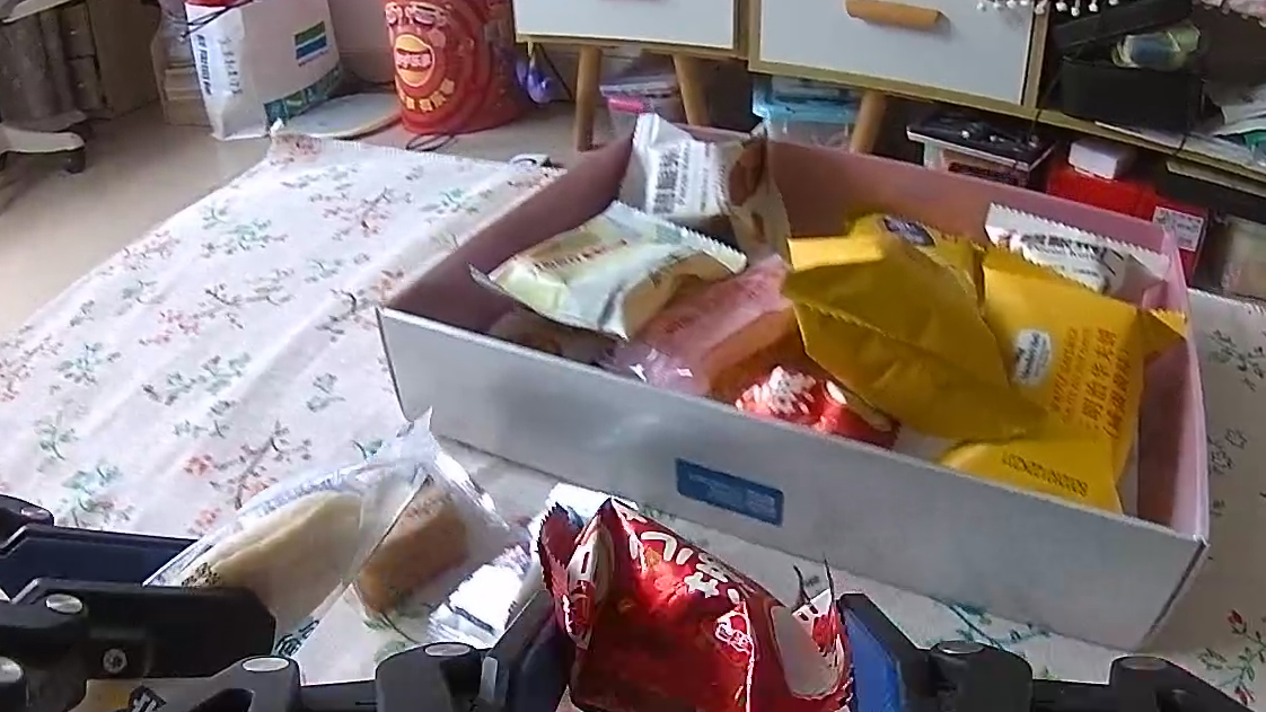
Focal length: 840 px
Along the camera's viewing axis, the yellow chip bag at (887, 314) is 0.208 metres out.
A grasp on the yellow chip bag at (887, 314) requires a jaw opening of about 0.044 metres.
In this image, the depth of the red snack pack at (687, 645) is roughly 0.124 metres.
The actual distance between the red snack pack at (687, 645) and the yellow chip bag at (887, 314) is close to 0.114 metres.
